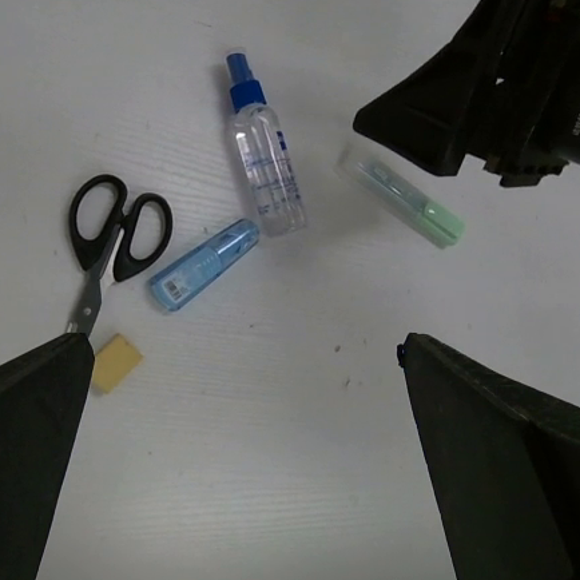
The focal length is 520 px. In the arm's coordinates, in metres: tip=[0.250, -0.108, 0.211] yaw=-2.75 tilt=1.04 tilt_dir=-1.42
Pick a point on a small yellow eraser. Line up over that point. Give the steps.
Small yellow eraser: at (119, 356)
Where the gripper would land: (141, 343)
Gap right in the picture ≈ -0.014 m
Gap up in the picture ≈ -0.007 m
Picture right, in the arm's axes = (cos(yaw), sin(yaw)) = (cos(-2.75), sin(-2.75)) = (-0.924, -0.382)
Picture up, in the arm's axes = (-sin(yaw), cos(yaw)) = (0.382, -0.924)
Move = gap right × picture right + gap up × picture up = -0.014 × (-0.924, -0.382) + (-0.007) × (0.382, -0.924) = (0.010, 0.012) m
New position = tip + move = (0.250, -0.108) + (0.010, 0.012) = (0.260, -0.096) m
Length of the move = √(0.010² + 0.012²) = 0.016 m
Lined up already (within 0.02 m)? 0.016 < 0.02, so yes
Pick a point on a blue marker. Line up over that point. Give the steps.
Blue marker: at (185, 279)
Where the gripper would land: (141, 343)
Gap right in the picture ≈ 0.025 m
Gap up in the picture ≈ 0.040 m
Picture right, in the arm's axes = (cos(yaw), sin(yaw)) = (cos(-2.75), sin(-2.75)) = (-0.924, -0.382)
Picture up, in the arm's axes = (-sin(yaw), cos(yaw)) = (0.382, -0.924)
Move = gap right × picture right + gap up × picture up = 0.025 × (-0.924, -0.382) + 0.040 × (0.382, -0.924) = (-0.008, -0.047) m
New position = tip + move = (0.250, -0.108) + (-0.008, -0.047) = (0.242, -0.155) m
Length of the move = √((-0.008)² + (-0.047)²) = 0.048 m
Lined up already (within 0.02 m)? 0.048 ≥ 0.02, so no
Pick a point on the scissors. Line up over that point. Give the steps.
Scissors: at (95, 253)
Where the gripper would land: (141, 343)
Gap right in the picture ≈ -0.030 m
Gap up in the picture ≈ 0.057 m
Picture right, in the arm's axes = (cos(yaw), sin(yaw)) = (cos(-2.75), sin(-2.75)) = (-0.924, -0.382)
Picture up, in the arm's axes = (-sin(yaw), cos(yaw)) = (0.382, -0.924)
Move = gap right × picture right + gap up × picture up = -0.030 × (-0.924, -0.382) + 0.057 × (0.382, -0.924) = (0.049, -0.041) m
New position = tip + move = (0.250, -0.108) + (0.049, -0.041) = (0.299, -0.149) m
Length of the move = √(0.049² + (-0.041)²) = 0.064 m
Lined up already (within 0.02 m)? 0.064 ≥ 0.02, so no
